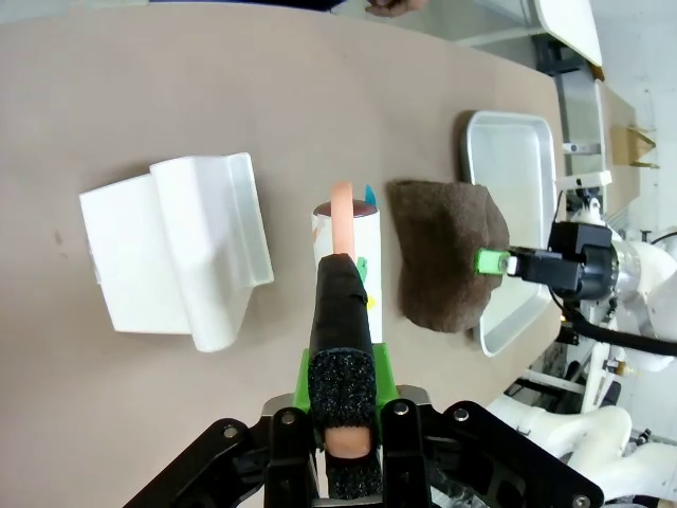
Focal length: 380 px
[request] Which is closer: the point at (36,243), the point at (373,152)? Reply in plain English.
[reply] Looking at the point at (36,243) and the point at (373,152), the camera sits closer to the point at (36,243).
[request] Which is closer: the point at (131,122), the point at (20,198)? Reply in plain English.
[reply] Looking at the point at (131,122) and the point at (20,198), the camera sits closer to the point at (20,198).
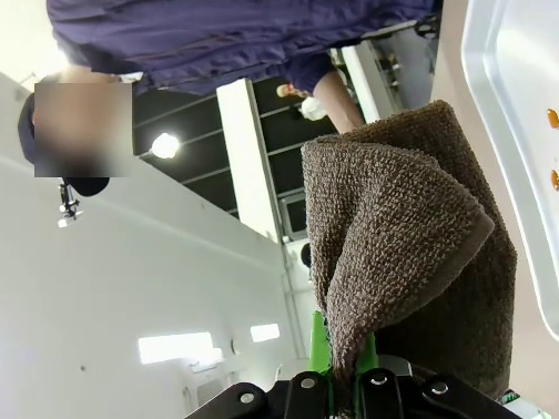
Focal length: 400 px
[request] Which is closer: the point at (293,129), the point at (172,236)? Reply in plain English.
[reply] Looking at the point at (293,129) and the point at (172,236), the camera sits closer to the point at (172,236).
[request] Which is closer: the point at (470,101), the point at (459,13)? Reply in plain English.
[reply] Looking at the point at (470,101) and the point at (459,13), the camera sits closer to the point at (459,13).
